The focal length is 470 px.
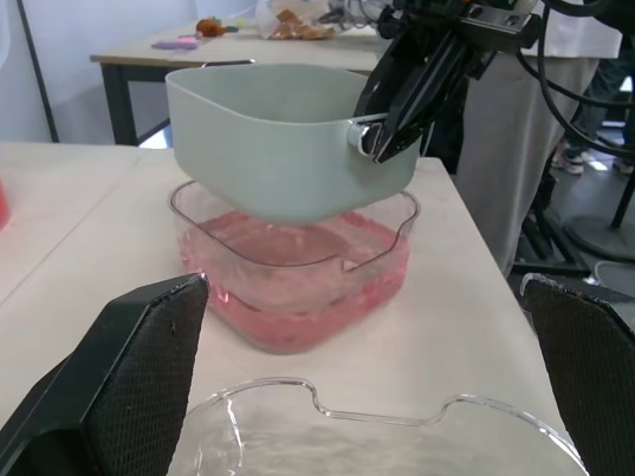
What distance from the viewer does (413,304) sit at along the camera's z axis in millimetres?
365

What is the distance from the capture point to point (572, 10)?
288 millimetres

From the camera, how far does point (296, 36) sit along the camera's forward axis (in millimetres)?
1506

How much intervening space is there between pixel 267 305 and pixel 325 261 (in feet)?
0.15

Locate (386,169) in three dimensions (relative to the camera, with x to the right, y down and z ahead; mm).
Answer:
(42, -42, 289)

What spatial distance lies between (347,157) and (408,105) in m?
0.04

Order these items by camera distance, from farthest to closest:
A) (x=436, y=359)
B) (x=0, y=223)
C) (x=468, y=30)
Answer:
(x=0, y=223)
(x=436, y=359)
(x=468, y=30)

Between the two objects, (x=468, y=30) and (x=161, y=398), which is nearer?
(x=161, y=398)

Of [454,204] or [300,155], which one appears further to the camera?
[454,204]

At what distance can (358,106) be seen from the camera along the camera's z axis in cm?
28.9

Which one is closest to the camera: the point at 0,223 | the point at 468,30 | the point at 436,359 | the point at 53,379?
the point at 53,379

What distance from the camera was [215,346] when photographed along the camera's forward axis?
1.028 ft

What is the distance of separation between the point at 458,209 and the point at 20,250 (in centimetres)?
44.0

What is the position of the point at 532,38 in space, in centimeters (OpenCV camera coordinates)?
(10.6, -9.9, 22.9)

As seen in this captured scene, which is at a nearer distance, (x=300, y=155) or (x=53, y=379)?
(x=53, y=379)

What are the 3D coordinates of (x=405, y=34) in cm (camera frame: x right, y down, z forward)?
(5.0, -11.7, 27.0)

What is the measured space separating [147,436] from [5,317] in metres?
0.34

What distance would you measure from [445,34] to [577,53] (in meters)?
0.78

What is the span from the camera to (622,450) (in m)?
0.07

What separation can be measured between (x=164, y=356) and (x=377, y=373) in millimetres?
240

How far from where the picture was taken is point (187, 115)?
0.983 feet

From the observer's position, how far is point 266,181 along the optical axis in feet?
0.87

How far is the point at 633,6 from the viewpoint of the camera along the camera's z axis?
31.5cm
